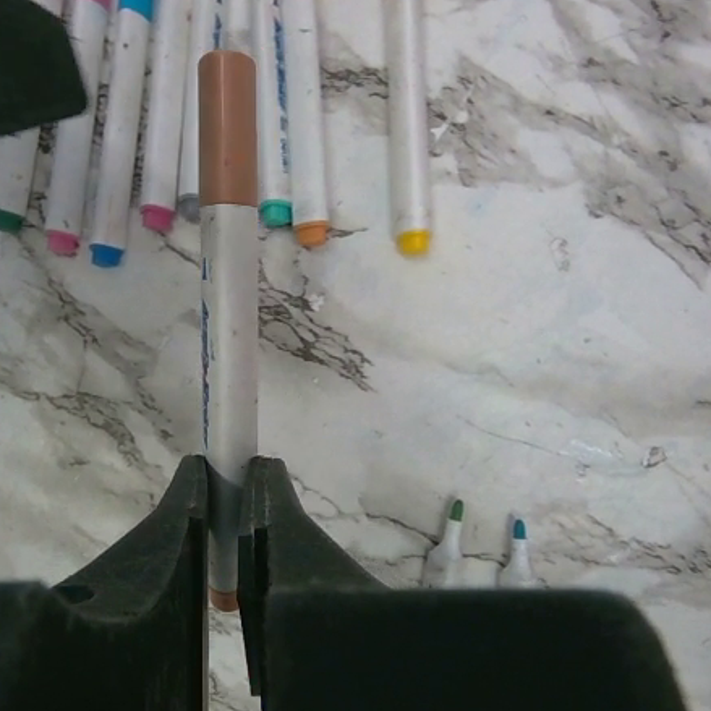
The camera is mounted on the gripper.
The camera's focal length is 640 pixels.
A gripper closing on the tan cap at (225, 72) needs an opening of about 0.4 inches.
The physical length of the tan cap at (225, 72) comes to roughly 1.2 inches.
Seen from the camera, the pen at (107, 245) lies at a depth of 9.1 inches.
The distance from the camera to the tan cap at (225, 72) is 5.0 inches.
